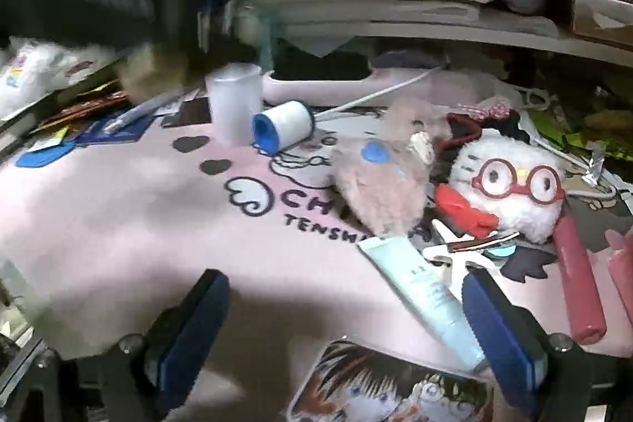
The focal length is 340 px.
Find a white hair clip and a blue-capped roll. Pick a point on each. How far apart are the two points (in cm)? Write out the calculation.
White hair clip: at (452, 248), depth ≈ 15.5 cm
Blue-capped roll: at (284, 125), depth ≈ 22.0 cm
Offset in the image plane ≈ 11.3 cm
Depth offset = 22.0 − 15.5 = 6.5 cm
Straight-line distance = √(offset in the image plane² + depth offset²) = √(11.3² + 6.5²) = 13.0 cm
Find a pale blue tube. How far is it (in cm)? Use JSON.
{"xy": [424, 293], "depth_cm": 13.2}
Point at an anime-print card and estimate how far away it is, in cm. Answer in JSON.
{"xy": [393, 410], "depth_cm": 9.6}
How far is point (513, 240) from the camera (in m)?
0.16
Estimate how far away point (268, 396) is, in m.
0.10
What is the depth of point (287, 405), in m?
0.10
